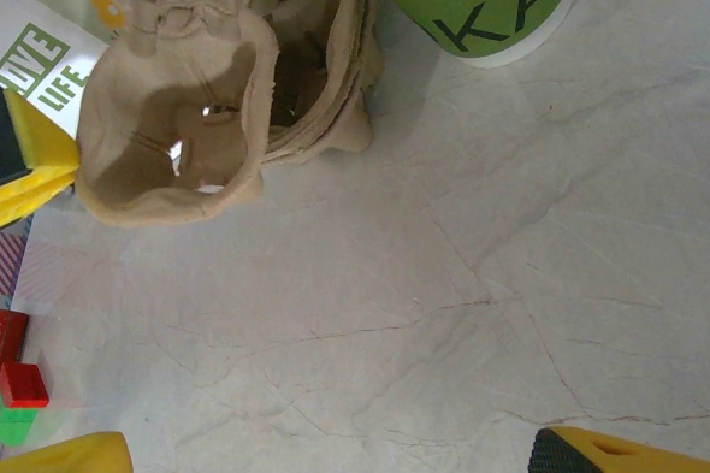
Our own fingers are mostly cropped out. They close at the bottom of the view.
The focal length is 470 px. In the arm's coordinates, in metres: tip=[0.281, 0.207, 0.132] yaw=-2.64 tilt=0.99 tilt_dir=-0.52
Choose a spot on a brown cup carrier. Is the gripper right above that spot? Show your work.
Brown cup carrier: pixel (237, 49)
Spot straight below the gripper: (526, 446)
Offset right in the image ≈ -0.077 m
Offset up in the image ≈ 0.174 m
Image right, in the arm's axes = (cos(yaw), sin(yaw)) = (cos(-2.64), sin(-2.64)) = (-0.877, -0.481)
Image up, in the arm's axes = (-sin(yaw), cos(yaw)) = (0.481, -0.877)
Move = offset right × image right + offset up × image up = -0.077 × (-0.877, -0.481) + 0.174 × (0.481, -0.877) = (0.151, -0.116) m
New position = tip + move = (0.281, 0.207) + (0.151, -0.116) = (0.432, 0.091) m
Distance to move = √(0.151² + (-0.116)²) = 0.190 m
Lined up (within 0.02 m)? 0.190 ≥ 0.02, so no
